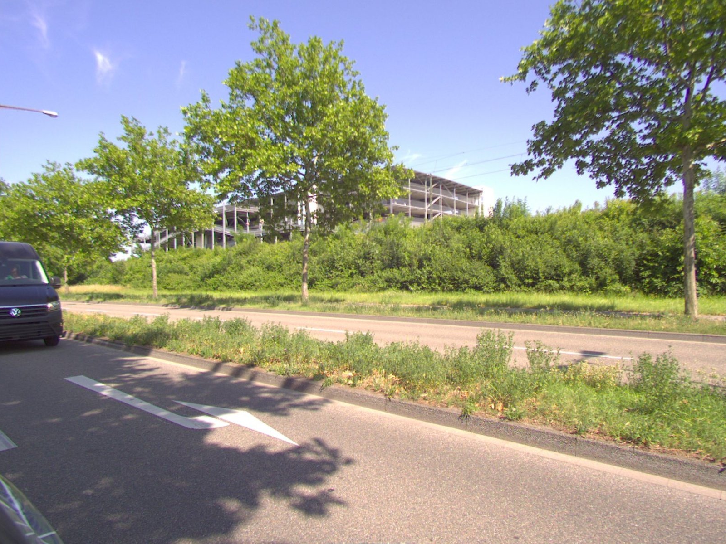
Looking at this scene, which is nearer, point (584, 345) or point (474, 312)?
point (584, 345)

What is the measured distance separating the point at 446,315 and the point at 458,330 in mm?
1858

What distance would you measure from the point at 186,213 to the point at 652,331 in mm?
27672

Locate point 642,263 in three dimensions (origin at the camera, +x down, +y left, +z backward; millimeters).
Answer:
(-438, -13956, -22368)

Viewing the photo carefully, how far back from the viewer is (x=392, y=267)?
109 feet

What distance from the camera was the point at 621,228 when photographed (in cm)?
2552

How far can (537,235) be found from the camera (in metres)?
27.2

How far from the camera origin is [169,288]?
179 feet

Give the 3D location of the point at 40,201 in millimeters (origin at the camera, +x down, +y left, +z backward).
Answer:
(-5916, 27819, -39395)

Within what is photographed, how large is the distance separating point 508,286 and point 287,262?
2403 cm

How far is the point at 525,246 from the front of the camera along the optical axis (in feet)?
88.9

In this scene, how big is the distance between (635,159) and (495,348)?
30.6 ft

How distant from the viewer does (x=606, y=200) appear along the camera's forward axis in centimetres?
2969

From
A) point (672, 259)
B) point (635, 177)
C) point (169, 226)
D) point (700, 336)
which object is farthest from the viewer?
point (169, 226)

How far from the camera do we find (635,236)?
887 inches

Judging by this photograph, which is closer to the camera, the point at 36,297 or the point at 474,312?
the point at 36,297

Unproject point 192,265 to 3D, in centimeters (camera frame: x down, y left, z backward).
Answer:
(-82, 2350, -6268)

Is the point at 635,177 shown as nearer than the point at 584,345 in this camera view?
No

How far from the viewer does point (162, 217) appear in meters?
31.8

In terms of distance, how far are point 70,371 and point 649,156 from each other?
16000 millimetres

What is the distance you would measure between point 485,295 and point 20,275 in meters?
19.5

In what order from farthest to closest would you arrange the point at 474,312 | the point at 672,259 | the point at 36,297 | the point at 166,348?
the point at 672,259 > the point at 474,312 > the point at 36,297 > the point at 166,348

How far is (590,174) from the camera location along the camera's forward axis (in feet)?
50.3
